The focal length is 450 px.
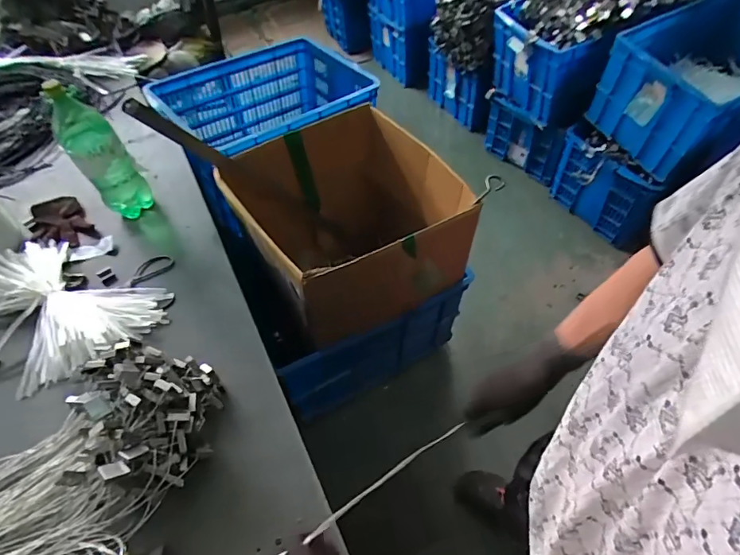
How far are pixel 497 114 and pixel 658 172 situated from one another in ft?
2.780

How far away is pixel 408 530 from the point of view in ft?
4.523

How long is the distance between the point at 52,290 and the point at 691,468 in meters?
1.093

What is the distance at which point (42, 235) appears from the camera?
111.4 centimetres

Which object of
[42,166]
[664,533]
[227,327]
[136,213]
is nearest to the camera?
[664,533]

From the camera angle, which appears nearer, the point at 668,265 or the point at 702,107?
the point at 668,265

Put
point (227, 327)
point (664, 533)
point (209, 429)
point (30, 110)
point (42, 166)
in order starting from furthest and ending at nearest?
point (30, 110)
point (42, 166)
point (227, 327)
point (209, 429)
point (664, 533)

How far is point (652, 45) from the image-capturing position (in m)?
1.611

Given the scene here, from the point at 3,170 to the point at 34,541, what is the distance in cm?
113.8

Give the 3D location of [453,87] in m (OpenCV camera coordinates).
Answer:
(0.478, -1.096, 2.599)

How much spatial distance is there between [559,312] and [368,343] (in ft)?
2.918

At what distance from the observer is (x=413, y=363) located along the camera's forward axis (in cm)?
156.4

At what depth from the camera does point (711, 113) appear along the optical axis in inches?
55.98

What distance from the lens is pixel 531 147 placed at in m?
2.155

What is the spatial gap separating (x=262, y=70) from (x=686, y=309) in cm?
190.4

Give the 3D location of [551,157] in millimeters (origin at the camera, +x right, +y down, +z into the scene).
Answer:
(846, -564, 2112)

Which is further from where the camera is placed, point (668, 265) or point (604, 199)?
point (604, 199)

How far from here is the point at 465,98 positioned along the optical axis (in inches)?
100.24

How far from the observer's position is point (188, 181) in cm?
132.7

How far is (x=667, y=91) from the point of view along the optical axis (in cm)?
149.4

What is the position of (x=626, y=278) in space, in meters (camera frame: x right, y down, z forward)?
(0.316, 0.001, 0.556)

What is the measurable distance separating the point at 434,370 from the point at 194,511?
1.061 metres

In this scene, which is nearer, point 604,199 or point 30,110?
point 30,110
